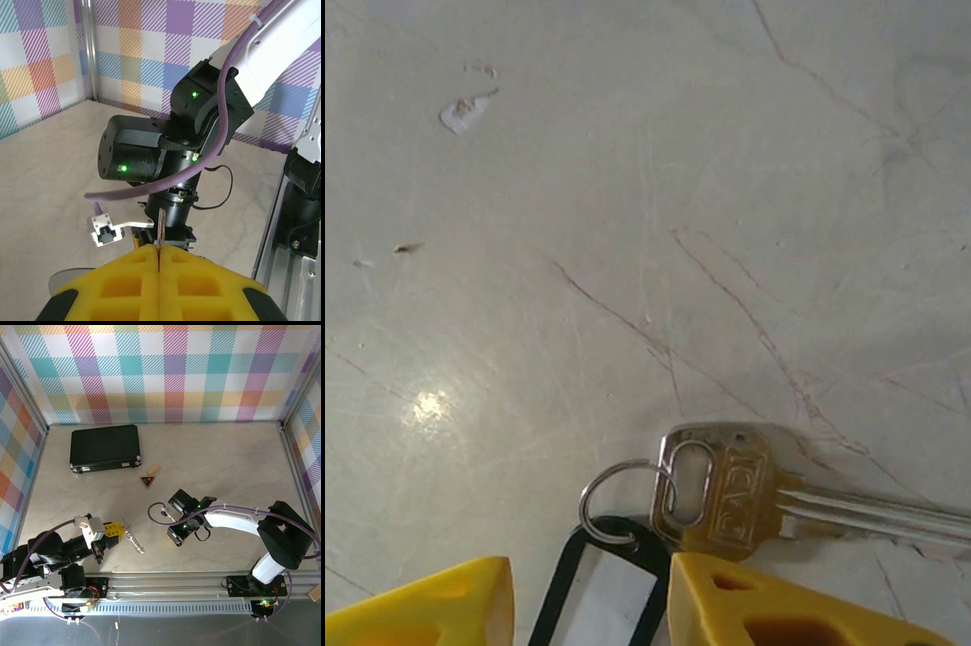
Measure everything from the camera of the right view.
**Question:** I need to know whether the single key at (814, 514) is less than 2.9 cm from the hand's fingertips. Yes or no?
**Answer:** No.

